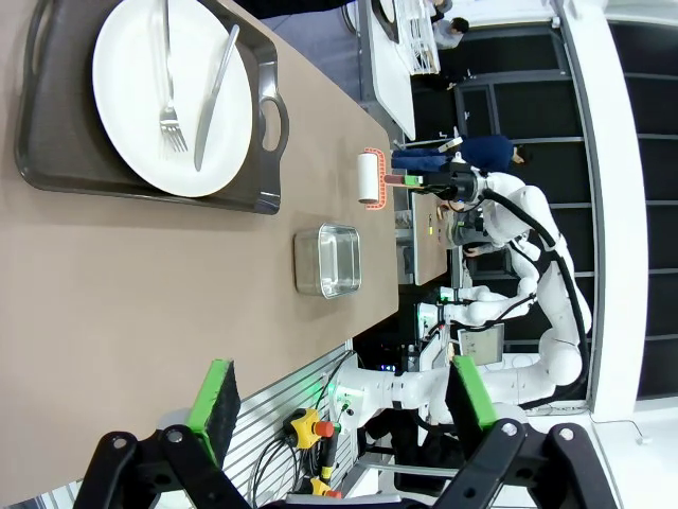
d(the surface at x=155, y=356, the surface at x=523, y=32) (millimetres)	5275
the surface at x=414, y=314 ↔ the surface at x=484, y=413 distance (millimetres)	2013
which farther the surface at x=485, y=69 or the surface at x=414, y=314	surface at x=485, y=69
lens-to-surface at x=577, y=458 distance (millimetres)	81
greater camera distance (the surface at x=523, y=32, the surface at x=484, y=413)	surface at x=523, y=32
